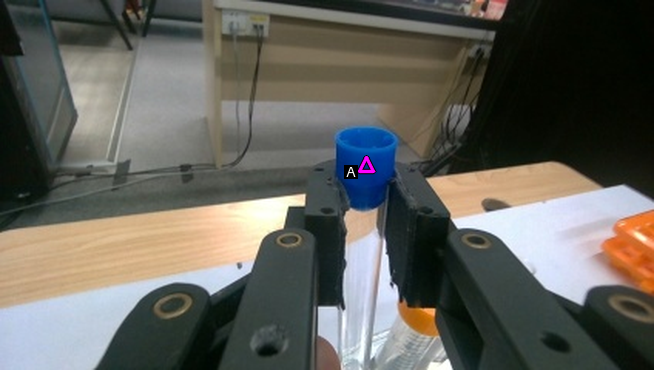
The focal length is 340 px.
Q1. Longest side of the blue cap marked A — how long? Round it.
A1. 3 centimeters

